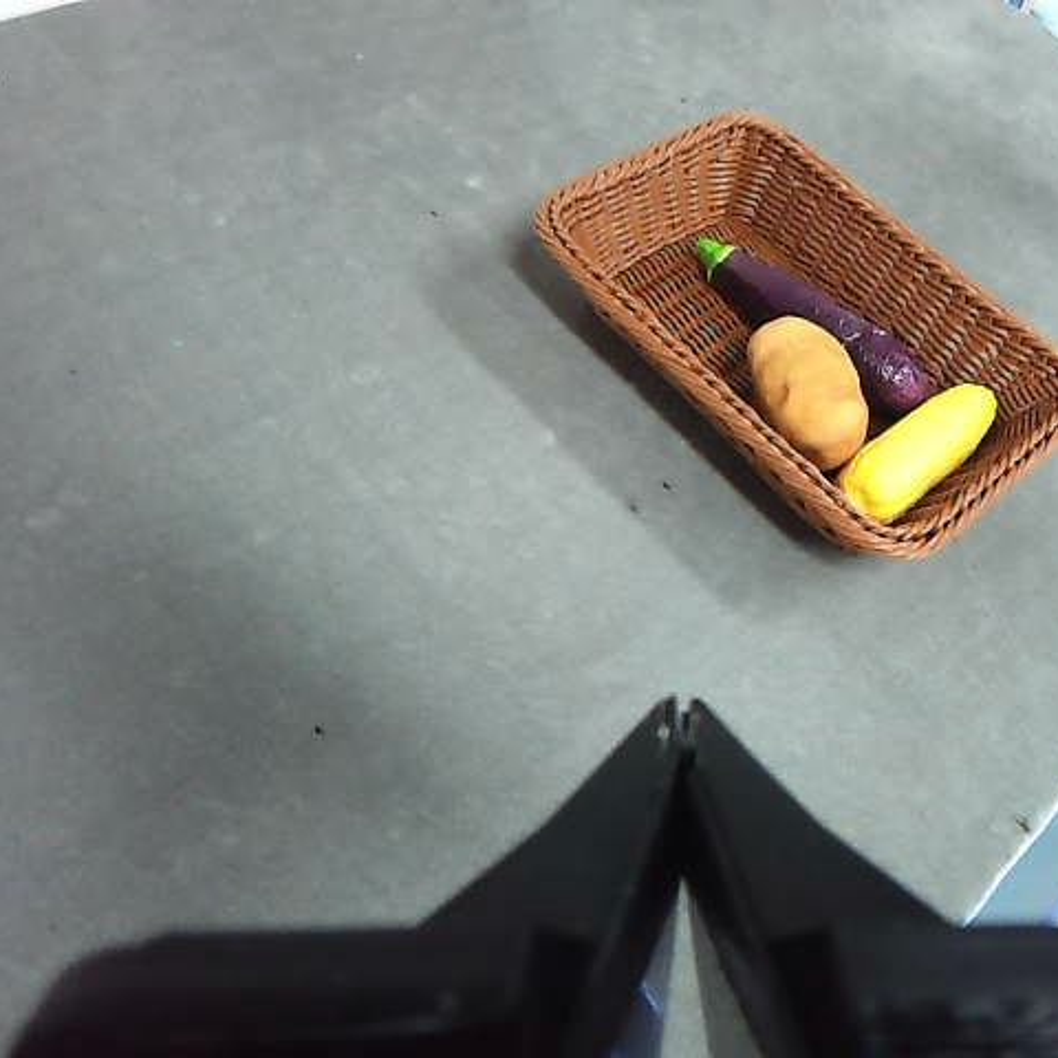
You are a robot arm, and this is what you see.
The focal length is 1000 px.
Planning a pinch grasp on the yellow squash at x=915, y=452: how wide is it? Measure in inches. Answer in JSON.

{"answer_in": 1.5}

How far are the table at x=289, y=483 and the purple eggplant at x=823, y=316 from each other? Measure in inches. Answer in JSON.

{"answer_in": 12.2}

In this picture, how far from the camera is the potato at x=807, y=389? Measure in inches. Answer in JSON.

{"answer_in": 20.9}

